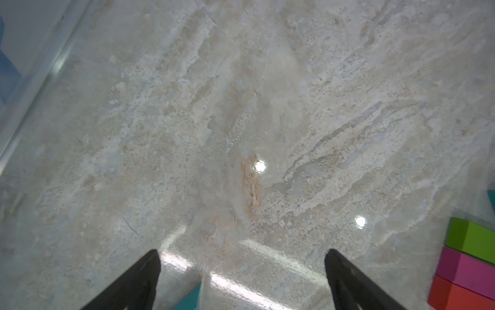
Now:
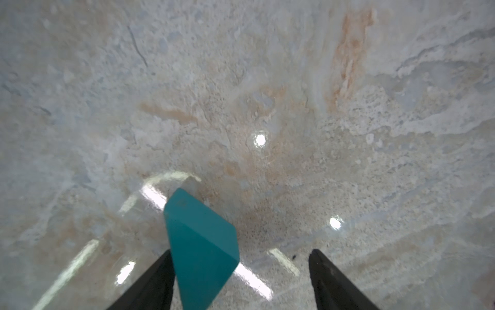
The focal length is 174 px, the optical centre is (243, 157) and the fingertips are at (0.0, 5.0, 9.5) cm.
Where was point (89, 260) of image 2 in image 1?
out of view
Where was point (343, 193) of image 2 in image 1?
[277, 263]
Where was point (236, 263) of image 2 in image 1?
out of view
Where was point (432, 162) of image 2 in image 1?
[330, 221]
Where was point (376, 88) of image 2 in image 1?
[274, 192]
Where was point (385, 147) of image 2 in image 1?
[294, 224]
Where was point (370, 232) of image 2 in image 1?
[306, 282]
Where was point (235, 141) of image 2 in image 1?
[198, 256]
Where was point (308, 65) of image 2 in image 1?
[228, 197]
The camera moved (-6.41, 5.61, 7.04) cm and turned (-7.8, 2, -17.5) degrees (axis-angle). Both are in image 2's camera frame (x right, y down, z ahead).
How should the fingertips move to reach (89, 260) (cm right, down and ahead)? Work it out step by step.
In image 1: out of view, so can't triangulate
Depth by eye ≈ 9.9 cm
Right of the camera ≈ -8.8 cm
Down from the camera ≈ 5.5 cm
From the fingertips = (right, down, depth) - fingertips = (-8.8, 5.5, 9.9) - (0.0, 5.0, 9.5) = (-8.8, 0.5, 0.4) cm
If I closed now, would that point be between the fingertips? no
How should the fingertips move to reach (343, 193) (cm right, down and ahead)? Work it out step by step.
In image 1: (277, 263)
Lens distortion: small
Without the rotation = (277, 263) rotated by (7.8, -2, 17.5) degrees = (241, 237)
Shift in x = 241 - 343 = -102 px
Pixels from centre = 241 - 243 = -2 px
Depth = (focal length * move right - pixels from centre * move ahead) / shift = (174 * (-6.41) - (-2) * 7.04) / (-102) = (-1115.34 - (-14.08)) / (-102) = -1101.26 / (-102) = 10.8 cm
Right of the camera ≈ 6.2 cm
Down from the camera ≈ 2.1 cm
From the fingertips = (right, down, depth) - fingertips = (6.2, 2.1, 10.8) - (0.0, 5.0, 9.5) = (6.2, -2.9, 1.3) cm
If I closed now, would that point be between the fingertips? no
